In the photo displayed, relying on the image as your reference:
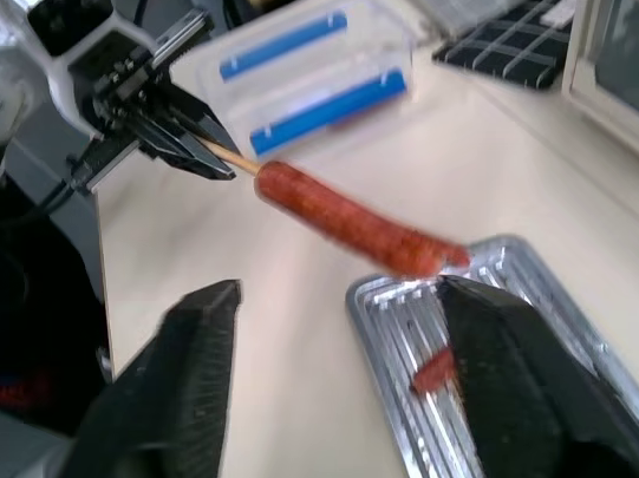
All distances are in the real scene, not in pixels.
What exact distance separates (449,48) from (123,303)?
0.405m

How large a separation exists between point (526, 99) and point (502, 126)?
39mm

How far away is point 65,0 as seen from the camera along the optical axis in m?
0.229

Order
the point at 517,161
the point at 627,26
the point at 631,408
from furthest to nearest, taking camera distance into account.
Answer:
the point at 517,161 → the point at 627,26 → the point at 631,408

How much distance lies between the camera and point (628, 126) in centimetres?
33.8

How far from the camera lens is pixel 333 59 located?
536mm

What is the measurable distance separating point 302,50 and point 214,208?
0.213 meters

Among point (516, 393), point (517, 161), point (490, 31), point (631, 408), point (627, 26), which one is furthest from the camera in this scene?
point (490, 31)

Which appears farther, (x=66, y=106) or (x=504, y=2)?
(x=504, y=2)

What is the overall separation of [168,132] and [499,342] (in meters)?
0.232

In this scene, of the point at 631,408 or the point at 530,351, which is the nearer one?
the point at 530,351

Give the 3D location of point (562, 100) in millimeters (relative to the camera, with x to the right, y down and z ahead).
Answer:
(218, -124, 419)

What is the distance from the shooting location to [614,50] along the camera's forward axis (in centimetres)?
33.0

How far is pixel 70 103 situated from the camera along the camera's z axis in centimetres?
26.6

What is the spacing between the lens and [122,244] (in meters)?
0.427

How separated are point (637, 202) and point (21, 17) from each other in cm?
40.3

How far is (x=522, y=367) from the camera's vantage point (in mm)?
64

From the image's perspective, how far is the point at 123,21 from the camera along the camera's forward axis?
25.8 cm

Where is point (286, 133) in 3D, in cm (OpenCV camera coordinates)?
(-2.9, -9.2, 41.0)

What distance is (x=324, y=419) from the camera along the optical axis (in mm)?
304

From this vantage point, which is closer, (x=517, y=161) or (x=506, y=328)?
(x=506, y=328)

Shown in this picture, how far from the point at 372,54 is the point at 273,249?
10.87 inches

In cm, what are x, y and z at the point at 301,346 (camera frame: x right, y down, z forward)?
(-1.3, 7.8, 33.8)
